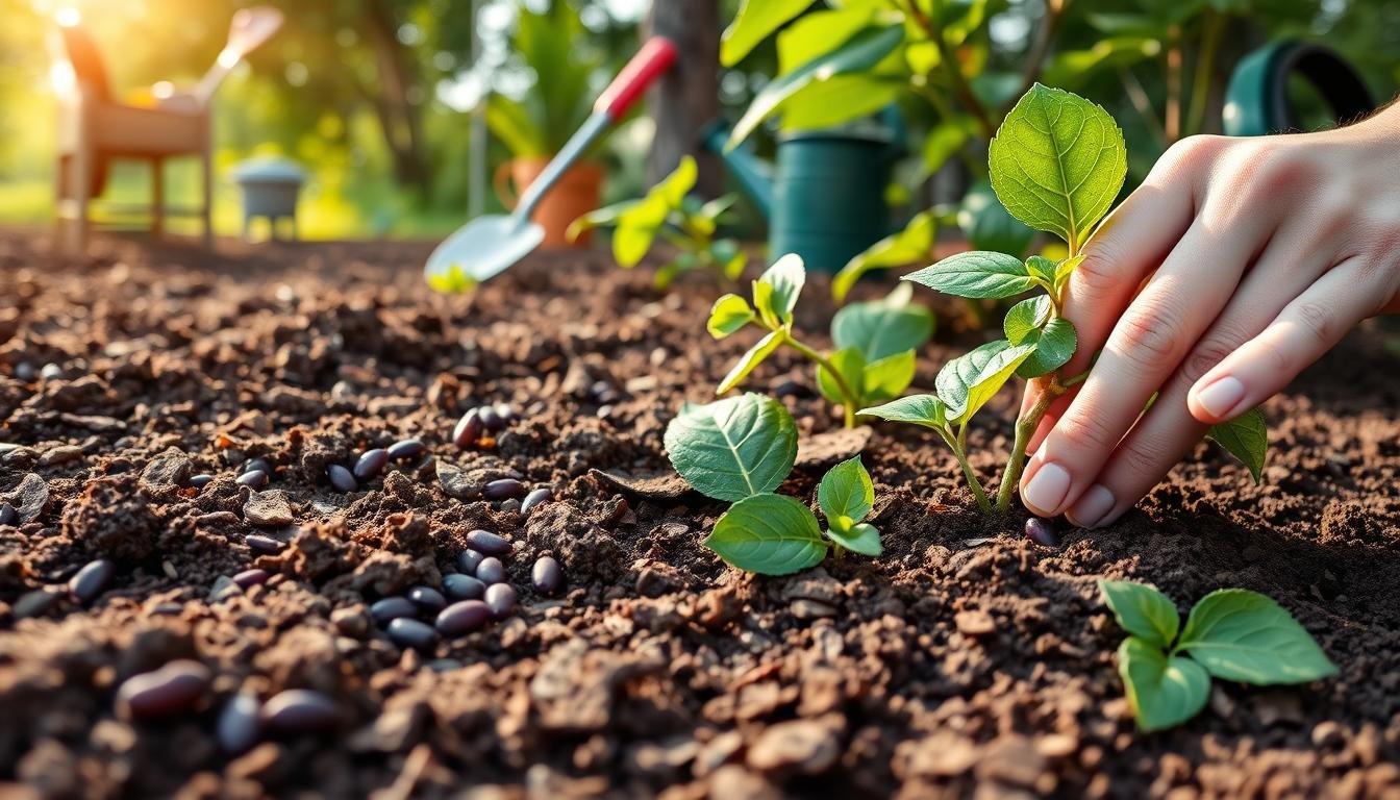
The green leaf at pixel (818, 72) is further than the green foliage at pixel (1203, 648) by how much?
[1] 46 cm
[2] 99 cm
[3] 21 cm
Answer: [3] 21 cm
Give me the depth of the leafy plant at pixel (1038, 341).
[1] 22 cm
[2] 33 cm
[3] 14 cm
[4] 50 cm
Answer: [2] 33 cm
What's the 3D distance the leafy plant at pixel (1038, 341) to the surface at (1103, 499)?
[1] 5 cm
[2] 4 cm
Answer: [1] 5 cm
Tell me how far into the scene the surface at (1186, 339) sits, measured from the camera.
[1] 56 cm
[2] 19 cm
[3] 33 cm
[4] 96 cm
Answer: [3] 33 cm
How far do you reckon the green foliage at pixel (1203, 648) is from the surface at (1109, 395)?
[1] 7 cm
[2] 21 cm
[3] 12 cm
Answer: [1] 7 cm
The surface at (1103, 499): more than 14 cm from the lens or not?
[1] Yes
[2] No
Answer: [1] Yes
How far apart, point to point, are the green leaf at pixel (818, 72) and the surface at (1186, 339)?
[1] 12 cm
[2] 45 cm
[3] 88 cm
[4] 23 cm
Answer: [4] 23 cm
